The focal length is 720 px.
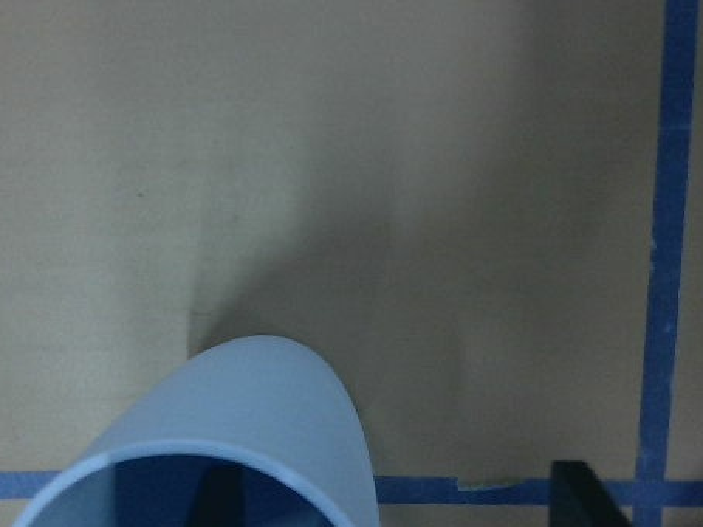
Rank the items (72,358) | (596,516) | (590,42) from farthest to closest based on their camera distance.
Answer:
1. (72,358)
2. (590,42)
3. (596,516)

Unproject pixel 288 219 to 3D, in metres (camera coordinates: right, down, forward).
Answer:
(-0.020, -0.014, 0.228)

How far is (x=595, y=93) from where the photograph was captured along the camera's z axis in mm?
217

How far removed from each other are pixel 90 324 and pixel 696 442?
20.3 cm

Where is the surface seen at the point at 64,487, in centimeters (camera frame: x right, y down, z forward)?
(-5.7, 4.4, 14.2)

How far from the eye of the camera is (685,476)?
242mm

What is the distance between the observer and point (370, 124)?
0.725ft

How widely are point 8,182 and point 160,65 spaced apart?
6.3cm

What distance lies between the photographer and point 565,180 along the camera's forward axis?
0.732 ft

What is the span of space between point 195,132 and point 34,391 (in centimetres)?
10.5

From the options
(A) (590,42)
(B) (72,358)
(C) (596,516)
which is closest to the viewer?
(C) (596,516)

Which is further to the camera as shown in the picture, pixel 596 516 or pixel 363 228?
pixel 363 228

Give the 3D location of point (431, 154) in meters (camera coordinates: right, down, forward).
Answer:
(0.025, -0.034, 0.223)

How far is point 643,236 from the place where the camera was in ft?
0.742

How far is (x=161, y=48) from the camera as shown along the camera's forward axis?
21.8cm

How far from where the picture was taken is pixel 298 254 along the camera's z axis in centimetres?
23.1

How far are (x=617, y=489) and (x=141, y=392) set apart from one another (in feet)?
0.532

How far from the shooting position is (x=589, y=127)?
0.220m

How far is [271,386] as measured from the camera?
0.583 feet

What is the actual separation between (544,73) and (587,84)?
0.044ft

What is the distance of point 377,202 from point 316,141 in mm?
27

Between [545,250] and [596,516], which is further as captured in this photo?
[545,250]
